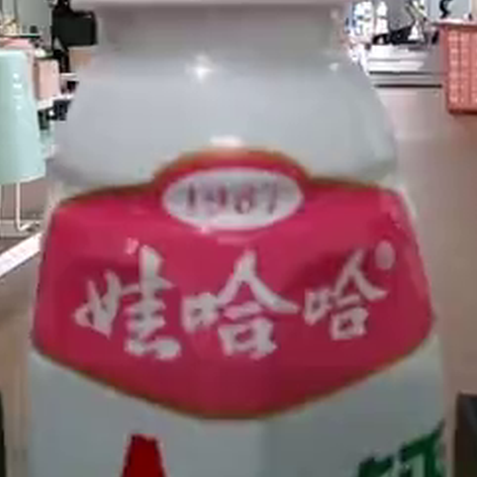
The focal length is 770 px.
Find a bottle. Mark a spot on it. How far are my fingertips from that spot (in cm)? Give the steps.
Where the fingertips would meet: at (236, 404), depth ≈ 15.6 cm
Bottle: at (236, 382), depth ≈ 8.6 cm
Ahead = object depth - fingertip depth = 8.6 - 15.6 = -7.0 cm
Right of the fingertips ≈ 0.4 cm
Down from the fingertips ≈ -2.5 cm
Straight-line distance = √(ahead² + right² + down²) = √((-7.0)² + 0.4² + (-2.5)²) = 7.4 cm
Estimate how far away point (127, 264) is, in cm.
8.8
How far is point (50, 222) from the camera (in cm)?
9.9
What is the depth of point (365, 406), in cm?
9.2
